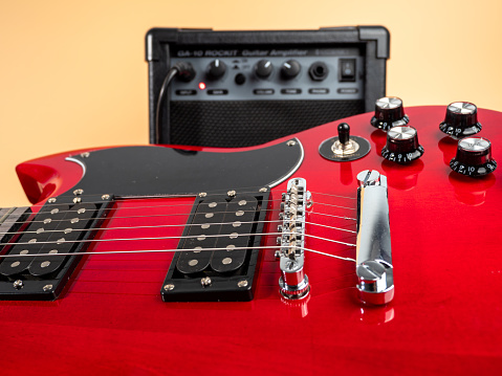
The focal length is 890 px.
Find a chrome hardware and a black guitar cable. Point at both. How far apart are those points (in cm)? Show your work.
Chrome hardware: at (373, 240), depth ≈ 52.4 cm
Black guitar cable: at (173, 72), depth ≈ 77.7 cm
Offset in the image plane ≈ 19.1 cm
Depth offset = 77.7 - 52.4 = 25.3 cm
Total distance = sqrt(offset in the image plane^2 + depth offset^2) = sqrt(19.1^2 + 25.3^2) = 31.7 cm
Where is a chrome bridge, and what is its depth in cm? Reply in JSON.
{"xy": [293, 240], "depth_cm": 54.1}
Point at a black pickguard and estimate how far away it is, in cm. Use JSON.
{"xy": [183, 169], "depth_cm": 64.5}
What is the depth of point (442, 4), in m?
0.98
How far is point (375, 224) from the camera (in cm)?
53.4
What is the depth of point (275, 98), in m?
0.80
